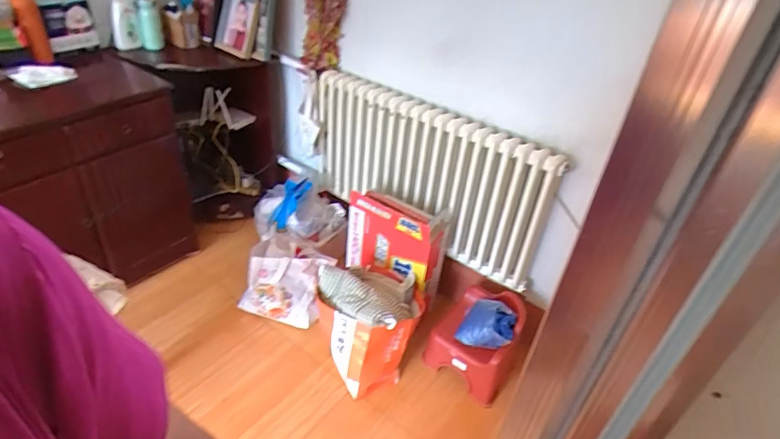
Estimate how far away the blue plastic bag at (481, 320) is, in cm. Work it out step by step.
Opposite edges: (454, 333), (515, 333)
Physical size ≈ 20.8 cm
Size in pixels = 515 - 454 = 61 px
Focal length ≈ 480 px
Depth = focal length * physical size / size in pixels = 480 * 20.8 / 61 = 163.7 cm
